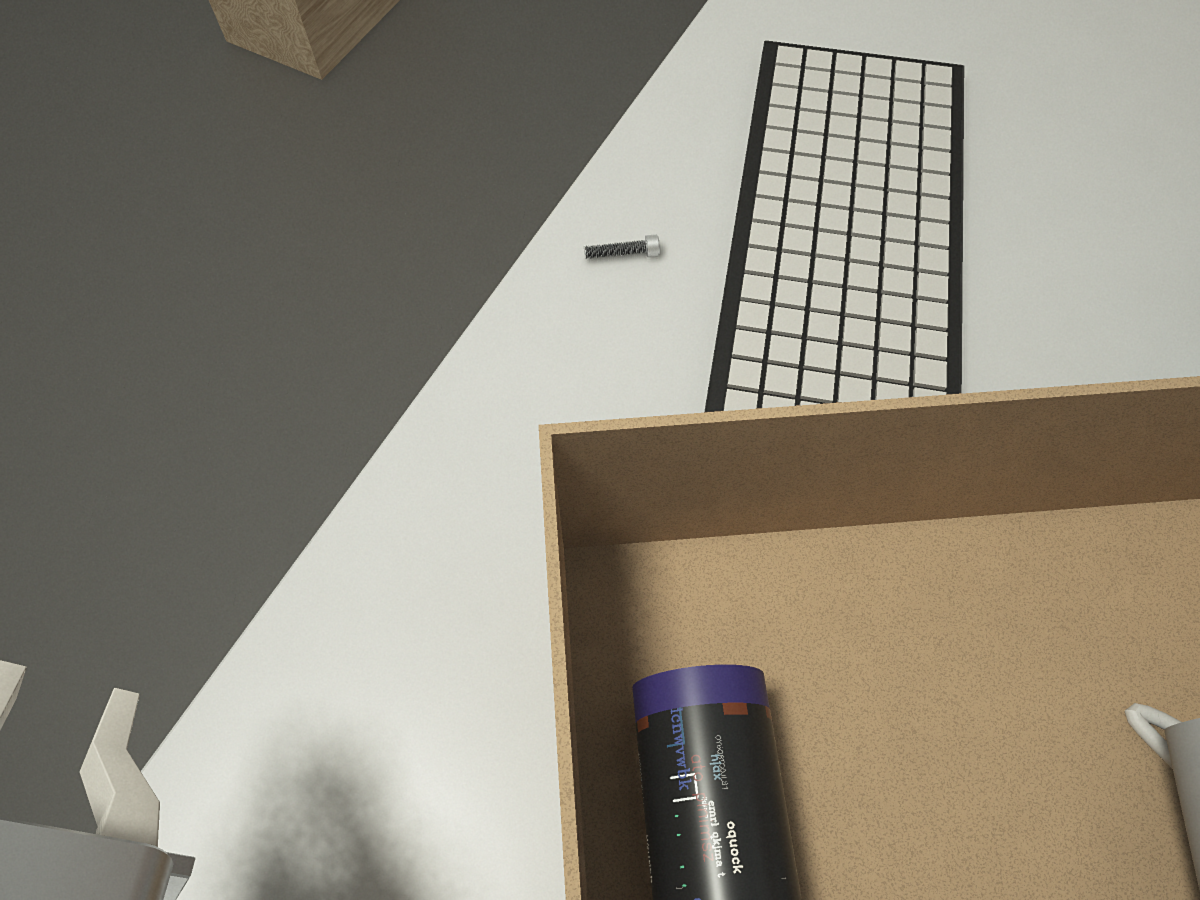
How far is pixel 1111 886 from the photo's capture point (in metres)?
0.37

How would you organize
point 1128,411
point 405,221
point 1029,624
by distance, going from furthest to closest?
point 405,221
point 1029,624
point 1128,411

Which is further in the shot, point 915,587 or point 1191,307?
point 1191,307

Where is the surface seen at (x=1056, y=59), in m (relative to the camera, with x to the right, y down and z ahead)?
(0.306, -0.262, 0.600)

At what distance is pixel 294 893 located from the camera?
37.0cm

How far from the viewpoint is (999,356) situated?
49.1 cm

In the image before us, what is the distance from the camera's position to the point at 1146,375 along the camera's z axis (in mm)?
485

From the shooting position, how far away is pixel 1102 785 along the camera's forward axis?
1.265ft

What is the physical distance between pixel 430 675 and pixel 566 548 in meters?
0.09

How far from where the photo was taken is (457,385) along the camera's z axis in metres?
0.48

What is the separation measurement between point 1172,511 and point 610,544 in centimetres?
28.0

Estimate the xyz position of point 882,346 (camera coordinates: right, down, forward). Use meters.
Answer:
(0.150, -0.055, 0.474)

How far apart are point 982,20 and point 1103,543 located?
388 millimetres

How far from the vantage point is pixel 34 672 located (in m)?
1.21

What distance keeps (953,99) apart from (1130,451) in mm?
281

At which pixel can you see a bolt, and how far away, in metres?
(625, 248), 0.516 metres

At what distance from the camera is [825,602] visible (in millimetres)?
424

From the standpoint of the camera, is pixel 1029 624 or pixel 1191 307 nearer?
pixel 1029 624
